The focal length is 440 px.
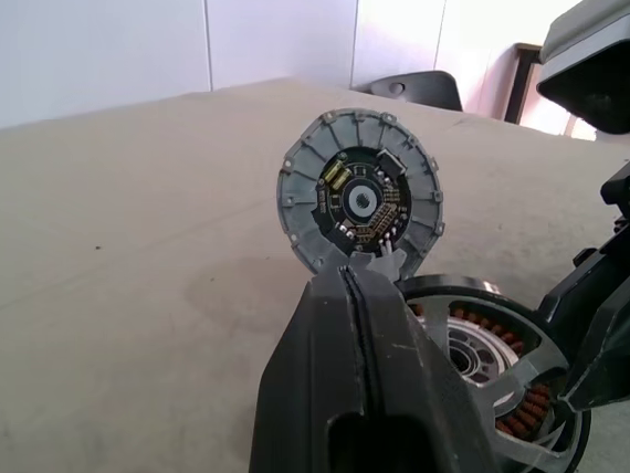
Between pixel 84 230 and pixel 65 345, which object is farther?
pixel 84 230

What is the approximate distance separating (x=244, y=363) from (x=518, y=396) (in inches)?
4.95

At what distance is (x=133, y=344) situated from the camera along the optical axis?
0.694 ft

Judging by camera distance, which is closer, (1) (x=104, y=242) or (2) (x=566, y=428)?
(2) (x=566, y=428)

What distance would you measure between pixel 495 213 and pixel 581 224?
2.59 inches

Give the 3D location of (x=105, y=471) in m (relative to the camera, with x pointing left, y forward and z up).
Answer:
(0.078, 0.155, -0.087)

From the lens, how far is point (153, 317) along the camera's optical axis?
229 mm

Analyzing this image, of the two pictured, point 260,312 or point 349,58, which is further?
point 349,58

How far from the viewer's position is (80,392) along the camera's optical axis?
7.26 inches

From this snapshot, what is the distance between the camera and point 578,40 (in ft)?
0.445

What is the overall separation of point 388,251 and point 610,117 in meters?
0.100

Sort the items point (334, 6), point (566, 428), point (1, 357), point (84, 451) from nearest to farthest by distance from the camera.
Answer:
1. point (566, 428)
2. point (84, 451)
3. point (1, 357)
4. point (334, 6)

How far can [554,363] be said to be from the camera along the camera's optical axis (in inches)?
4.74

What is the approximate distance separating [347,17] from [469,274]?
77.5 centimetres

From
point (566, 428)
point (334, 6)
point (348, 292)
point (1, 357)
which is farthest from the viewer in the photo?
point (334, 6)

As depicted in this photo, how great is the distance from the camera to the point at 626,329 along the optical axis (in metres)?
0.116

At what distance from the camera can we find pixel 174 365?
20.2 centimetres

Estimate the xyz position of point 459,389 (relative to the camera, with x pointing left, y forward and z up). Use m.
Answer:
(-0.021, 0.063, -0.022)

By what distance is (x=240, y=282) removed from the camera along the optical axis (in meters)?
0.260

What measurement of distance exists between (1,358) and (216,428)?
4.51 inches

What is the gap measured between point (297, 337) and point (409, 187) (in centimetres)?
15.7

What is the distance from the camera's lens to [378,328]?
0.224 ft

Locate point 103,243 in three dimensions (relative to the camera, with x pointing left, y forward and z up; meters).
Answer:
(0.146, 0.293, -0.005)
